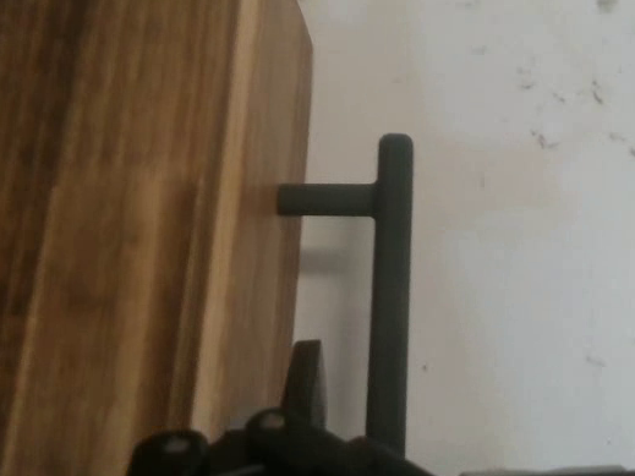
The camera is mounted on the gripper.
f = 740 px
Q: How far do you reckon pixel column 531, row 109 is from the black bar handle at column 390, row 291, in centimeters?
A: 14.4 centimeters
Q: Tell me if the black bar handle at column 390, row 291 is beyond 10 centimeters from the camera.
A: yep
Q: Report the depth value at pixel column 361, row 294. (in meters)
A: 0.355 meters
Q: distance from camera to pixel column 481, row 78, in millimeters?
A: 377 millimeters
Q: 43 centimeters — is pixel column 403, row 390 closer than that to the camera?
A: yep
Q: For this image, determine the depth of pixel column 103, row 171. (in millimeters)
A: 241 millimeters
